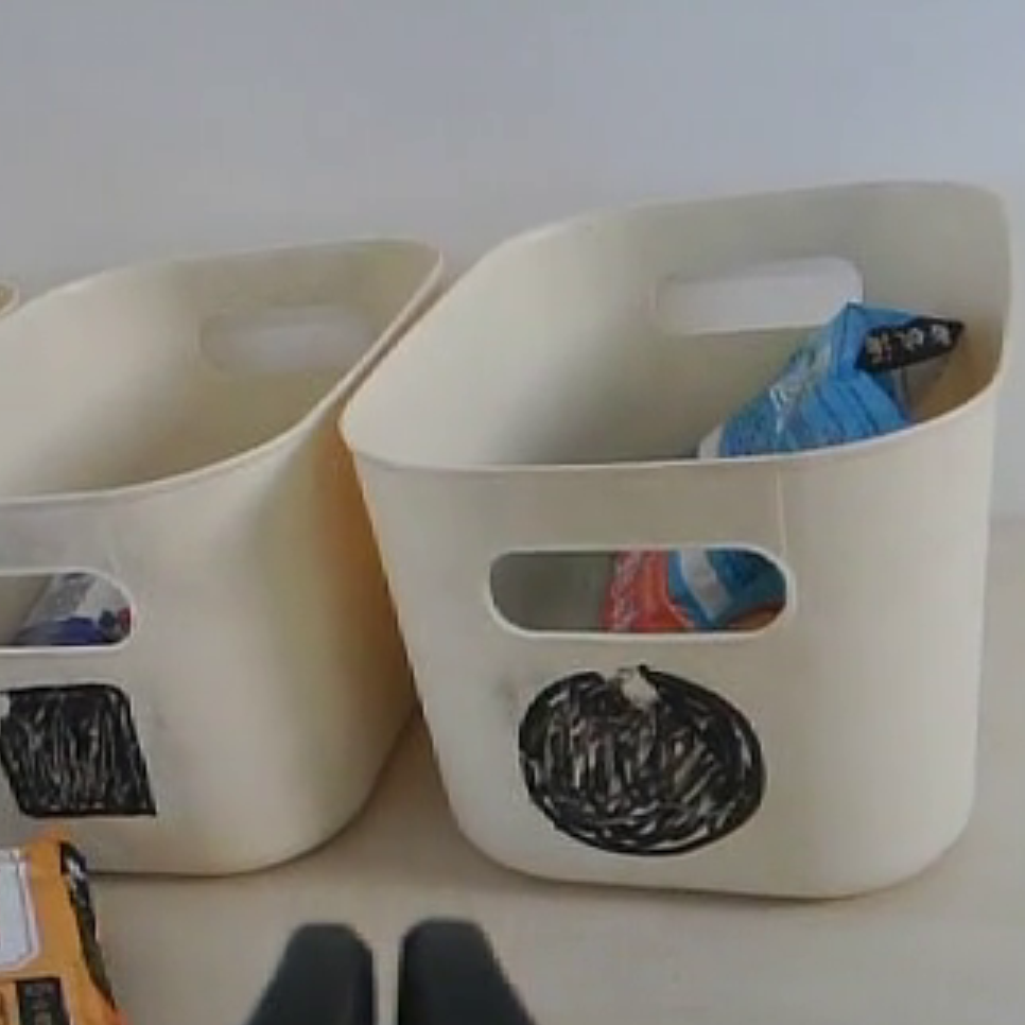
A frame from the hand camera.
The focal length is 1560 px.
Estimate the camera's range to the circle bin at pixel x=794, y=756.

16.5 in

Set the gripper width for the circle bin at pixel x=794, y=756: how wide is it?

6.3 in

